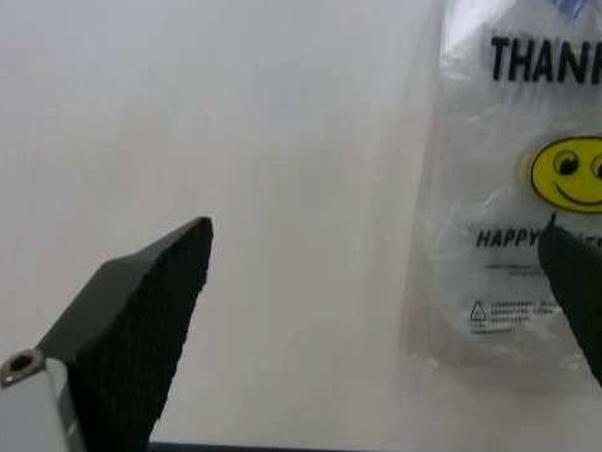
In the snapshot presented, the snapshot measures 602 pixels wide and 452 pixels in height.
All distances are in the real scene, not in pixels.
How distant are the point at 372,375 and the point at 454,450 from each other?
18.6 cm

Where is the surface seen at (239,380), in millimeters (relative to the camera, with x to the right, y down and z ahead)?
(-87, 166, 596)

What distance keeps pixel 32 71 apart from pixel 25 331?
26.6 cm

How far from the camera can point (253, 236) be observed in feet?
1.721

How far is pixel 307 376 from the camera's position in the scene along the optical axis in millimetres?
589

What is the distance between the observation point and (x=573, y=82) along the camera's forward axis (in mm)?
404

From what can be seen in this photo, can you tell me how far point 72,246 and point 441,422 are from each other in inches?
21.59

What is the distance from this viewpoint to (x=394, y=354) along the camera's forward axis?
57.5cm

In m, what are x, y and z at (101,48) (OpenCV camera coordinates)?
(-0.217, -0.145, 0.470)

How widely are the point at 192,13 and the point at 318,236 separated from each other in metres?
0.238

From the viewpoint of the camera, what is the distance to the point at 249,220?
0.519 m

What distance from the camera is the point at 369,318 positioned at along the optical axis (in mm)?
553

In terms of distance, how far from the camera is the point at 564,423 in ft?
1.972

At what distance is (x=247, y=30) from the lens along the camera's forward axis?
1.490ft

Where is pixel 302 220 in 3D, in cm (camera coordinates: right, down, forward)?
(0.3, -0.5, 51.5)

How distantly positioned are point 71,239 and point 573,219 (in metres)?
0.609

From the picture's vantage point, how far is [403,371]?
23.01 inches

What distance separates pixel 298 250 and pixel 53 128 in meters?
0.304
